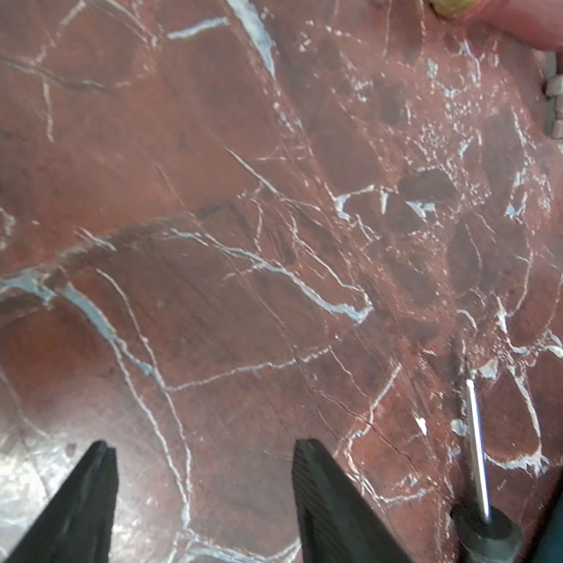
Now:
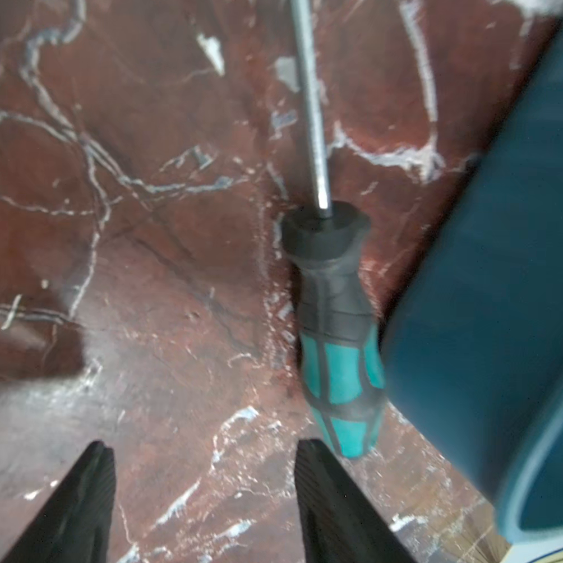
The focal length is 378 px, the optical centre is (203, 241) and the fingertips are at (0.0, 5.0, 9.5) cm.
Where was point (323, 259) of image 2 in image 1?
[493, 558]
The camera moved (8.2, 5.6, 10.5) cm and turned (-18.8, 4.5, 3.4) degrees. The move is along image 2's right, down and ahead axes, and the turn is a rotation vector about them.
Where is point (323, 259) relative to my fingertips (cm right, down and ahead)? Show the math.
In image 1: (493, 558)
Lens distortion: small, but non-square pixels can throw off triangulation
Estimated depth ≈ 10.6 cm
Right of the camera = (x - centre x) × depth / focal length = (323 - 203) × 10.6 / 378 = 3.4 cm
Down from the camera = (y - centre y) × depth / focal length = (259 - 241) × 10.6 / 378 = 0.5 cm
Offset = (right, down, depth) - fingertips = (3.4, 0.5, 10.6) - (0.0, 5.0, 9.5) = (3.4, -4.5, 1.1) cm
If I closed now, would that point be between the fingertips? no
